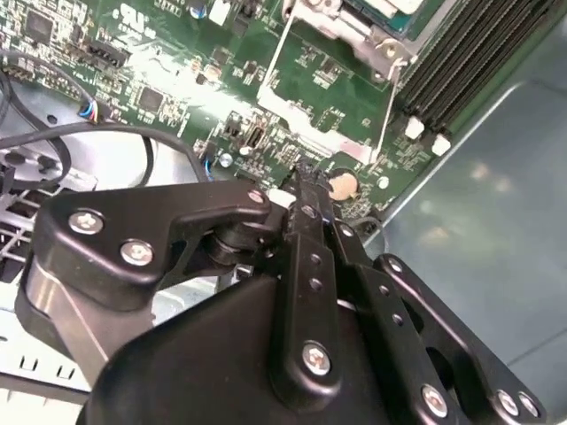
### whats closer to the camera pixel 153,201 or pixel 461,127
pixel 153,201

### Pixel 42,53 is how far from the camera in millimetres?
175

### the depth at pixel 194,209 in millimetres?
93

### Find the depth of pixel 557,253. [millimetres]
134

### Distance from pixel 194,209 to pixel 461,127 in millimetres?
176

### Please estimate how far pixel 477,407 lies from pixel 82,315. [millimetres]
88

